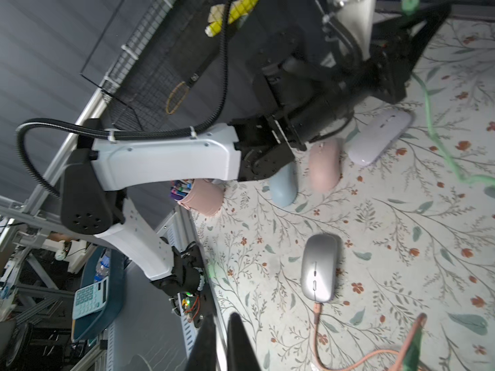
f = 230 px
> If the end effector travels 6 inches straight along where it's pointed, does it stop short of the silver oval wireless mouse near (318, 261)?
Yep.
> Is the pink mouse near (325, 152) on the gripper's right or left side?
Right.
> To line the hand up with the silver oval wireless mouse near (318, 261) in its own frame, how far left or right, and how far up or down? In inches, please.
Right by 6.4 inches, then down by 7.1 inches.
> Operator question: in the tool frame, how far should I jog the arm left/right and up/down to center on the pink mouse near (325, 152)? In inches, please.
Right by 7.9 inches, then down by 1.5 inches.
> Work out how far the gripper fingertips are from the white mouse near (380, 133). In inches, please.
Roughly 17.6 inches.
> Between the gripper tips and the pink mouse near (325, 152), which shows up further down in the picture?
The gripper tips.
